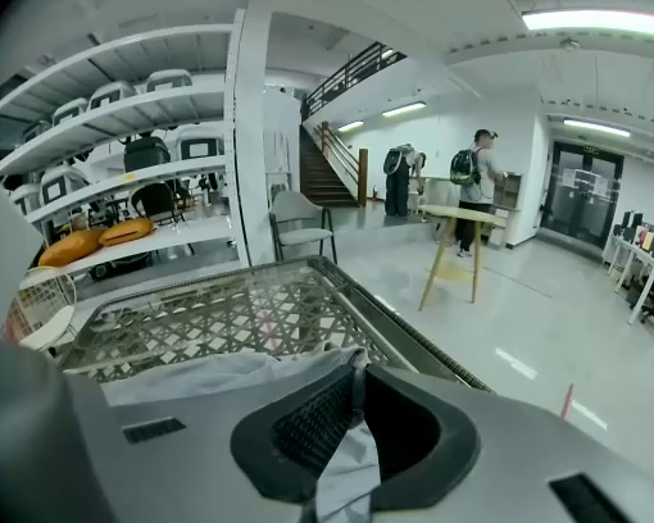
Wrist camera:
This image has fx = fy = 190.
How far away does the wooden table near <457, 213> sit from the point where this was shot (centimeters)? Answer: I'd estimate 103.1 cm.
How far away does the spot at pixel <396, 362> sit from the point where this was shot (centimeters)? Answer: I'd estimate 21.8 cm.
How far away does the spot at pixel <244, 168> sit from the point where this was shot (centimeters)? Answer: I'd estimate 144.1 cm.
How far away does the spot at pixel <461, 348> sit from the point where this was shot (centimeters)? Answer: I'd estimate 90.5 cm.
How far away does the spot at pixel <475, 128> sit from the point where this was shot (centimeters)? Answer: I'd estimate 250.8 cm.
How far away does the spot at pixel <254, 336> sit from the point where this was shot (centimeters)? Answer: I'd estimate 28.9 cm.
